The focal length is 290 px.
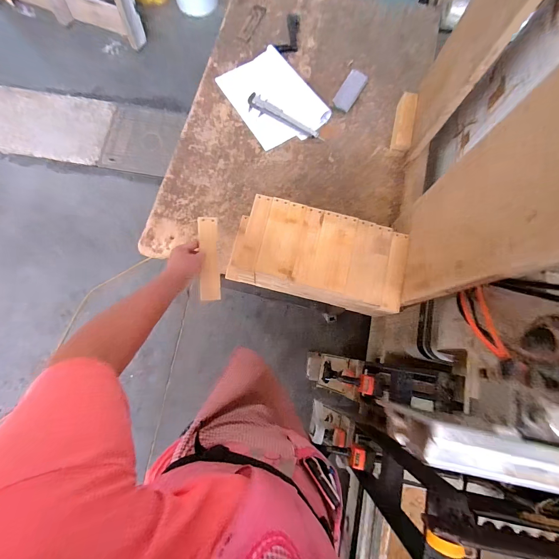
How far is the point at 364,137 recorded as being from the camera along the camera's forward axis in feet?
2.926

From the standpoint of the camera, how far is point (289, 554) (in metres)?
0.229

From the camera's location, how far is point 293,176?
2.839 ft

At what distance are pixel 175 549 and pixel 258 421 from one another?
1.332ft

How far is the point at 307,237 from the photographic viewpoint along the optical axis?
2.189ft

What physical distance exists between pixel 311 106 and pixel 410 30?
18.06 inches

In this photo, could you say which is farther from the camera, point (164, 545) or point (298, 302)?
point (298, 302)

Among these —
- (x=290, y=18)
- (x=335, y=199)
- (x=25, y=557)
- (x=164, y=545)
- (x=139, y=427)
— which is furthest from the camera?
(x=139, y=427)

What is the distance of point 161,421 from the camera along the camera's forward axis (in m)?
1.264

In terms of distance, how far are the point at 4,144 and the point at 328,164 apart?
209.5 cm

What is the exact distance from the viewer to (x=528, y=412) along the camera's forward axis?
0.209 m

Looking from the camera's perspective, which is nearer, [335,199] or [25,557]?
[25,557]

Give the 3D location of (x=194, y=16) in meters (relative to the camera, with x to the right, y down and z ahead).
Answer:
(-0.527, -1.636, 1.821)

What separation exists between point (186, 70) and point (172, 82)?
117 millimetres

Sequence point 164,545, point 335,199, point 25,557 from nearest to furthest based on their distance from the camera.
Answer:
1. point 25,557
2. point 164,545
3. point 335,199

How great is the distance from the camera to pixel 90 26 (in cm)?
180.9

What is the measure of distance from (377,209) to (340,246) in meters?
0.251

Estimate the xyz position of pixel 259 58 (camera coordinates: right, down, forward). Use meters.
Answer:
(-0.065, -0.709, 0.938)

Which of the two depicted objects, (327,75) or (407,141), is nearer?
(407,141)

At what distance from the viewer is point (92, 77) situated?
1921mm

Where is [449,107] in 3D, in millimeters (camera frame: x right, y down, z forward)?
(369, -375, 636)

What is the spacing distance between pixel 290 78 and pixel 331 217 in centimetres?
54.3

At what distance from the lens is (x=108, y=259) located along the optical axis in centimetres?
170.6
